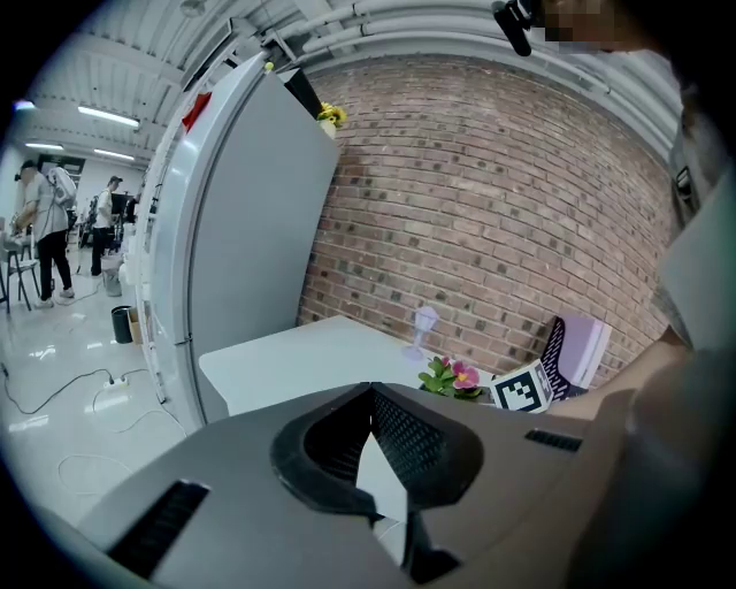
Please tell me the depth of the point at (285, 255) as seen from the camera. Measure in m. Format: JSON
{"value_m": 0.638}

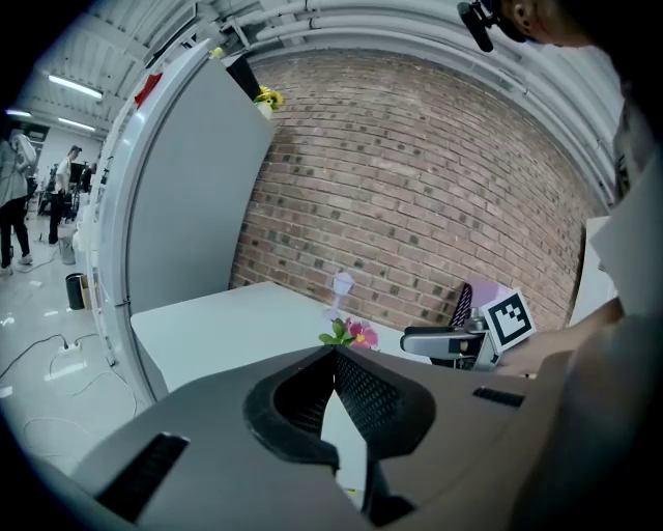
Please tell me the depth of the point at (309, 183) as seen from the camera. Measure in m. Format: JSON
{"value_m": 0.700}

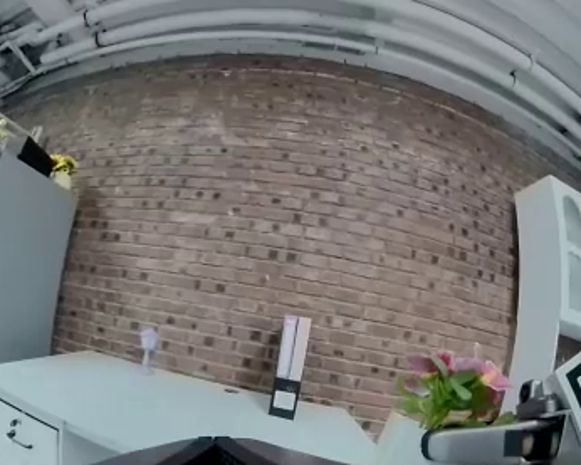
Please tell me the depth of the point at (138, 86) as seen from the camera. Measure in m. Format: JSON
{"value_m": 1.365}

